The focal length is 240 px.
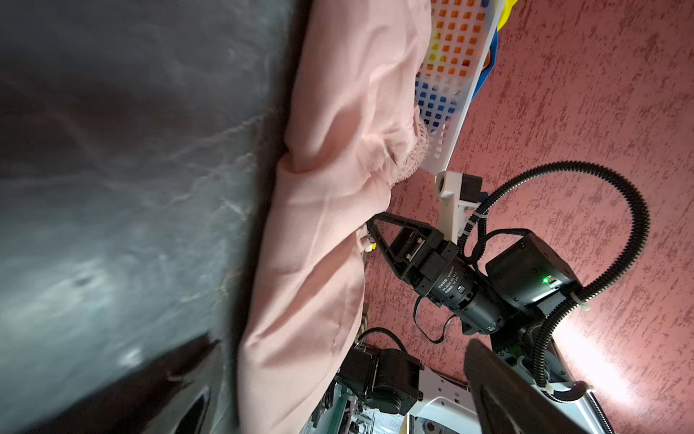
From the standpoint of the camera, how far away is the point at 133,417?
0.205 ft

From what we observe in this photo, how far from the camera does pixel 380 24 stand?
0.108 metres

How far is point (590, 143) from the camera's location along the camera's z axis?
52.7 centimetres

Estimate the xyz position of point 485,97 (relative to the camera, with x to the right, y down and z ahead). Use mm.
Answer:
(325, -254, 562)

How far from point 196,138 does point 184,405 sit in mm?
73

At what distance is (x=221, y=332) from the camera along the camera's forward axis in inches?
3.93

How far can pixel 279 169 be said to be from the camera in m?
0.105

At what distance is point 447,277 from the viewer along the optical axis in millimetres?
252

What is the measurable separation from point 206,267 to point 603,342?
928mm

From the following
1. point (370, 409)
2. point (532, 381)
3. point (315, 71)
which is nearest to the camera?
point (315, 71)

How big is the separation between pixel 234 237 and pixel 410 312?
746 mm

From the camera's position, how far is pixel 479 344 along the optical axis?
0.088m

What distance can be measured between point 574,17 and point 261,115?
71.6 centimetres

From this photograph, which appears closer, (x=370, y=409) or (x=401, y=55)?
(x=401, y=55)

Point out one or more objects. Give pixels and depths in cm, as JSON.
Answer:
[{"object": "cloth", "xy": [330, 188], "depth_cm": 10.9}]

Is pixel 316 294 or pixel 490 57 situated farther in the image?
pixel 490 57

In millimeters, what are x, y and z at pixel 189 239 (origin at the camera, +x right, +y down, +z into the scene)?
(-47, 7, 73)

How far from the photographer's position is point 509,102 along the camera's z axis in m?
0.552
